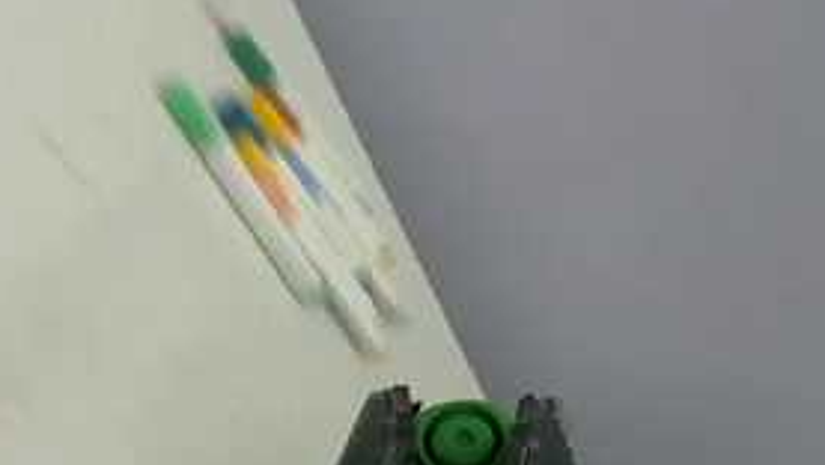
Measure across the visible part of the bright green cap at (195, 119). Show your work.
True span ≈ 3.5 cm
Edges: (165, 77), (213, 145)
Span in the image = √((213 - 165)² + (145 - 77)²) = 83 px
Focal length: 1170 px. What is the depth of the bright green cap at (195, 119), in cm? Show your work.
Depth = focal length × true span / span in the image = 1170 × 3.5 / 83 = 49.3 cm
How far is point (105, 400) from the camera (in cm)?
39.4
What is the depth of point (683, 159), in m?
0.709
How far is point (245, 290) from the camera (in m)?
0.506
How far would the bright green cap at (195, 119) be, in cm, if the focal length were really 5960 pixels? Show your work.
Depth = focal length × true span / span in the image = 5960 × 3.5 / 83 = 251.3 cm
